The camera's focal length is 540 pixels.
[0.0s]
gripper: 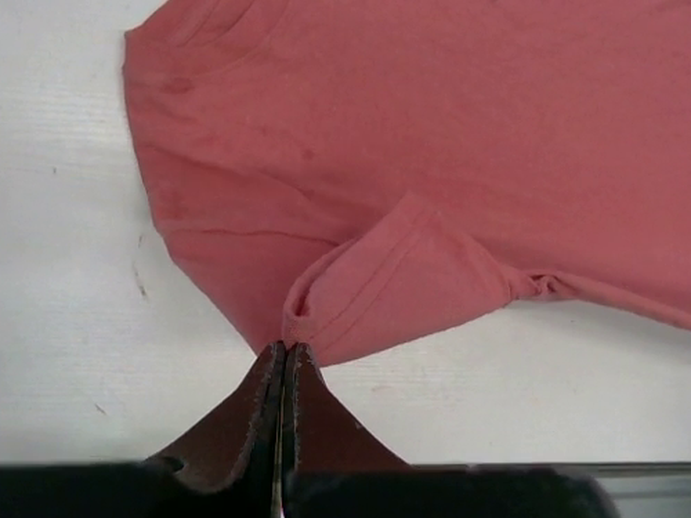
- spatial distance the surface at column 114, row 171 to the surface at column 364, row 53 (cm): 18
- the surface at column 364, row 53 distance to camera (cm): 36
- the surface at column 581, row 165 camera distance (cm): 41
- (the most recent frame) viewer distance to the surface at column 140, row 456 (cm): 34
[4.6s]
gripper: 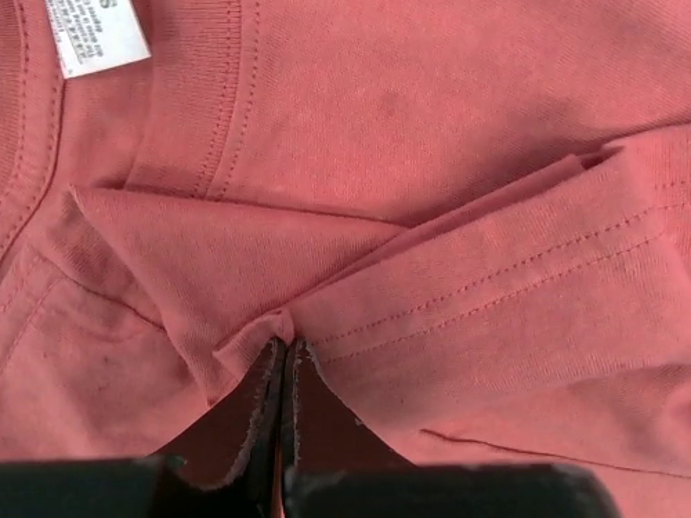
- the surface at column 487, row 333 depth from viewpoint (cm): 14
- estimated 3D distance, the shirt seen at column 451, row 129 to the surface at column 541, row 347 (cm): 6
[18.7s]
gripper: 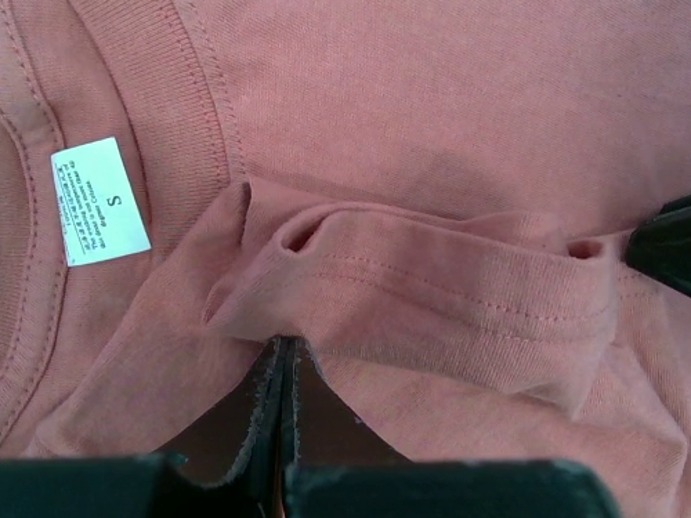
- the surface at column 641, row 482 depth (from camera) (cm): 17
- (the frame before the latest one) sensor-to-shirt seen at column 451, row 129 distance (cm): 14
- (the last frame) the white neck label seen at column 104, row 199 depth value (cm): 13
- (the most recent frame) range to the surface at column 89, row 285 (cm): 13
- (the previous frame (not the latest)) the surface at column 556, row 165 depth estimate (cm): 14
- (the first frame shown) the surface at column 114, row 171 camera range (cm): 33
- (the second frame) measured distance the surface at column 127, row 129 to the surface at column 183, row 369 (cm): 7
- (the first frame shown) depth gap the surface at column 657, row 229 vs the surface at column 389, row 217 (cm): 7
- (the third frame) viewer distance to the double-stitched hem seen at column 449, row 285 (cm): 14
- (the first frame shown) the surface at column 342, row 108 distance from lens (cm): 36
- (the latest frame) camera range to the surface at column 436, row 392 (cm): 16
